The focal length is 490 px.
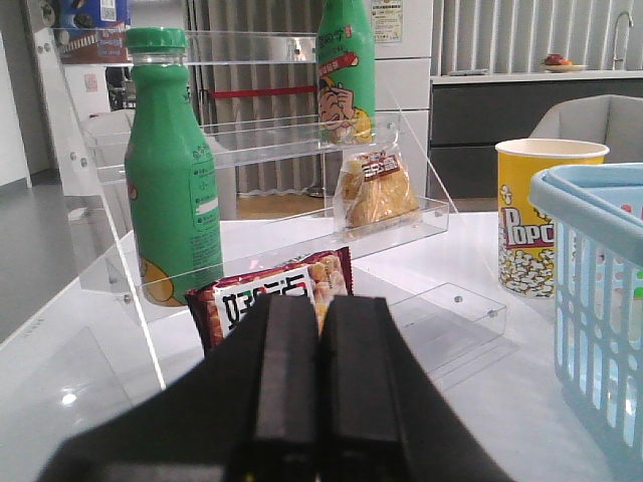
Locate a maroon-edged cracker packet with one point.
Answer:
[272,287]

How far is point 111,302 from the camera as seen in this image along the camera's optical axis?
62.4cm

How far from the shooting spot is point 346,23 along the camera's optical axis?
0.513 m

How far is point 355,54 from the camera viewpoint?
0.517 m

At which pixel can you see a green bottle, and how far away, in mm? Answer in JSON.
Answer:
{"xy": [176, 171], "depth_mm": 355}

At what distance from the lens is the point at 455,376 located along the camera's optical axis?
0.457m

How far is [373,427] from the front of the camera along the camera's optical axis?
0.071 meters

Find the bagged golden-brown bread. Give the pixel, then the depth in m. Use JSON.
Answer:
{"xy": [377, 192], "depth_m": 0.505}

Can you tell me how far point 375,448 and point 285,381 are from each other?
20mm

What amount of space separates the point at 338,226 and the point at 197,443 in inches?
18.63

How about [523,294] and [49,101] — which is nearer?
[49,101]

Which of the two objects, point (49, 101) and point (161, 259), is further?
point (49, 101)

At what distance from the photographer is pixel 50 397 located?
44.4cm

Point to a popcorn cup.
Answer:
(538, 215)

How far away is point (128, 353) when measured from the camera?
51.0 cm

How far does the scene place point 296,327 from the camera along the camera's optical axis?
102mm

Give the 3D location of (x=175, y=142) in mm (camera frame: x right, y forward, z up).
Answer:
(-105, 354, 55)

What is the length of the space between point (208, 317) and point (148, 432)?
292mm

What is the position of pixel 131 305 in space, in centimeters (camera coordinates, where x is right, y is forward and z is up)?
(-13.7, 35.5, -6.2)

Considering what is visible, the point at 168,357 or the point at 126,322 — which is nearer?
the point at 168,357

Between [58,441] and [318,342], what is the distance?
15.22 inches
